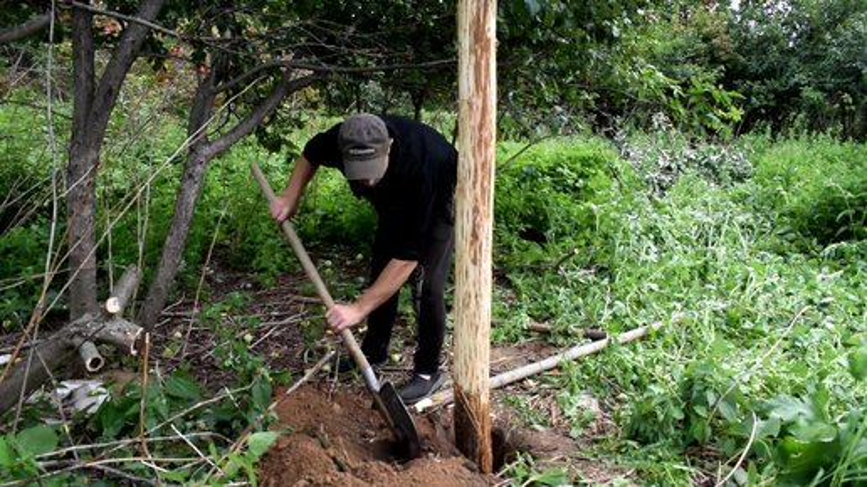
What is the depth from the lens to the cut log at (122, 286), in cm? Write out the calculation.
Edge pixels: (137, 267), (110, 312)
True size across the line of sight ≈ 16.3 cm
Size in pixels = sqrt((137 - 110)^2 + (312 - 267)^2) = 52 px
Focal length ≈ 780 px
Depth = focal length * true size / size in pixels = 780 * 16.3 / 52 = 244.5 cm
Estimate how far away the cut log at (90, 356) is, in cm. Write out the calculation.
Edge pixels: (81, 344), (99, 370)
True size across the line of sight ≈ 9.1 cm
Size in pixels = sqrt((99 - 81)^2 + (370 - 344)^2) = 32 px
Depth = focal length * true size / size in pixels = 780 * 9.1 / 32 = 221.8 cm
